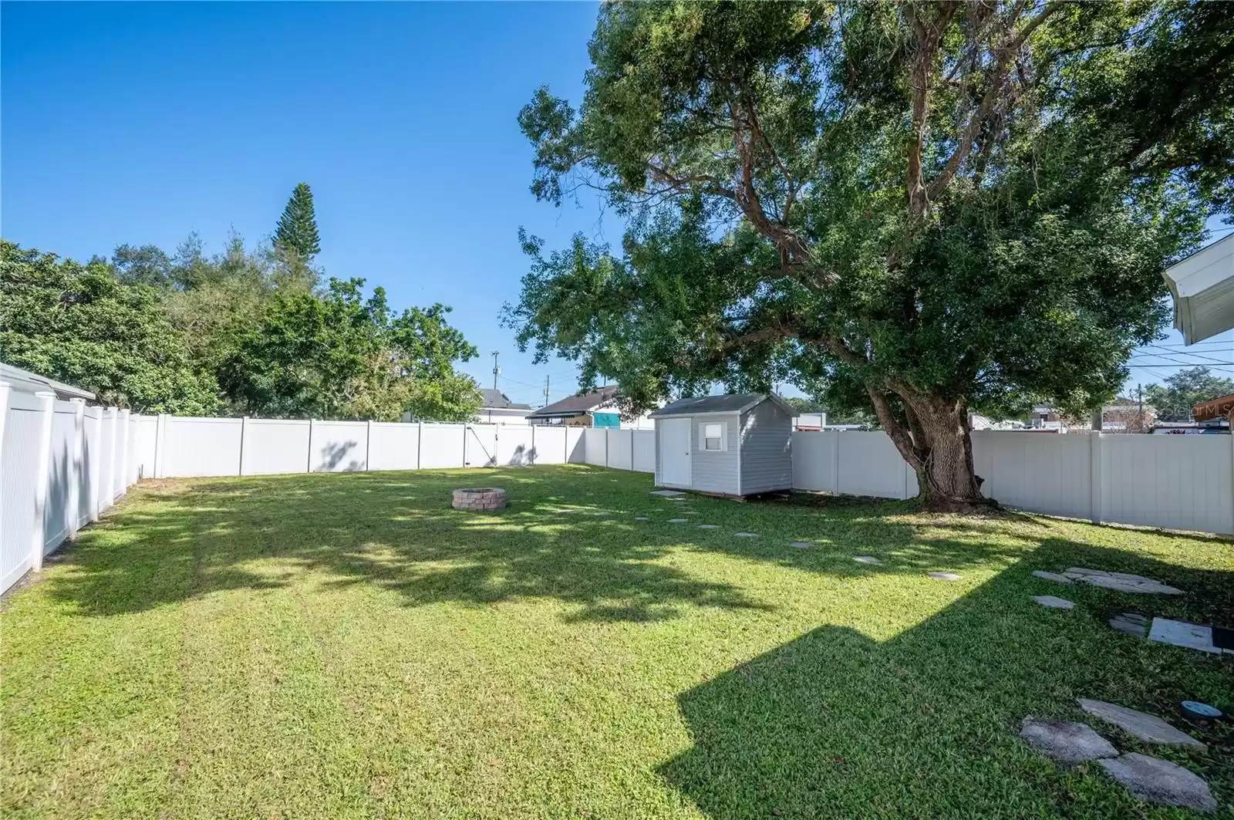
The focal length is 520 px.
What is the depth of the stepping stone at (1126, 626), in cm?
343.8
